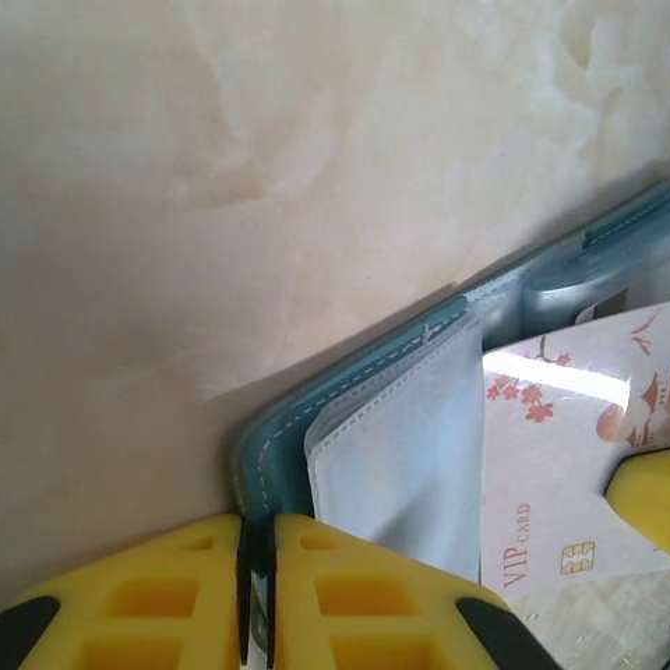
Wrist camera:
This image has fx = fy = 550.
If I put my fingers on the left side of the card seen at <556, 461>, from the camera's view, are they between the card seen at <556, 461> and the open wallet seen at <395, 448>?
yes
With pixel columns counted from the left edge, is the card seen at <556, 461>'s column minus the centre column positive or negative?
positive
